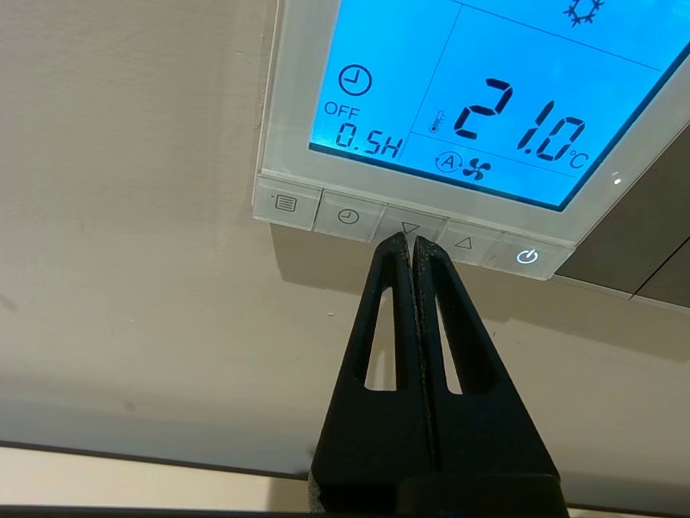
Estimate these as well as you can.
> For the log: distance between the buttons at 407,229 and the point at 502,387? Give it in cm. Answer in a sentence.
The vector from the buttons at 407,229 to the point at 502,387 has a length of 5 centimeters.
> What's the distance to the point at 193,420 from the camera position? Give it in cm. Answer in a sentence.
Looking through the camera, the point at 193,420 is about 26 centimeters away.
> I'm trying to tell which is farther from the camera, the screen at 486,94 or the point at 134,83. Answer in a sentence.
Between the screen at 486,94 and the point at 134,83, the one lying at greater depth is the point at 134,83.
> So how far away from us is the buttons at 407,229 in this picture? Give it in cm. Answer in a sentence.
Seen from the camera, the buttons at 407,229 lies at a depth of 12 centimeters.
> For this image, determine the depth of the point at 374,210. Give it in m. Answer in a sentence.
Along the camera's viewing axis, the point at 374,210 is 0.12 meters out.
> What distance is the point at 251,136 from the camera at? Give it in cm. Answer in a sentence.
The camera is separated from the point at 251,136 by 13 centimeters.
